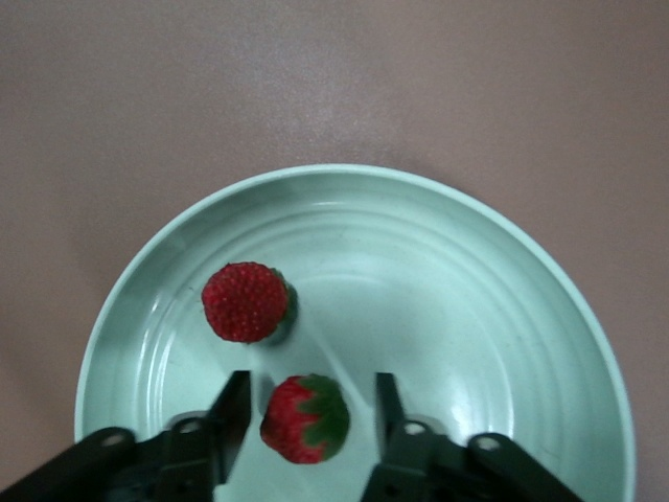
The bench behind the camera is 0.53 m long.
From where this photo was taken, how far away is point (106, 271) (centimeters)? No need to be exact. Answer in a sentence. -> Point (106, 271) has a depth from the camera of 18cm.
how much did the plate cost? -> Can't tell the price from a photo.
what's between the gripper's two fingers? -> A strawberry with its green leaves showing is between them.
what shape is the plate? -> It looks round, with part of it cut off by the frame.
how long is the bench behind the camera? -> 0.53 m
For this image, determine the depth of the plate located at (491, 314). Give it in centimeters. No need to be exact. Answer in a sentence. -> As far as I can tell, the plate located at (491, 314) is 15cm from the camera.
